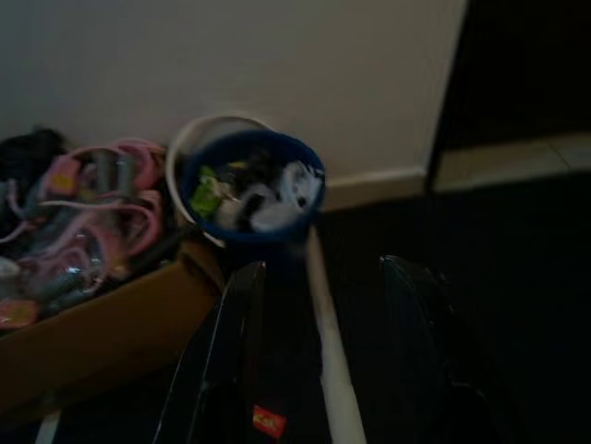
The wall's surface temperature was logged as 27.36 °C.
The small red scrap at (269,421) closer than point (436,339)? True or false?
false

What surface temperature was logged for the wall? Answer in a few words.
27.36 °C

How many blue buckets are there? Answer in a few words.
One blue bucket

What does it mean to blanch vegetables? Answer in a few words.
Boil briefly, then chill quickly

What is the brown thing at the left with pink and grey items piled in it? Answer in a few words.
A cardboard box

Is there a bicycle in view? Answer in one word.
No

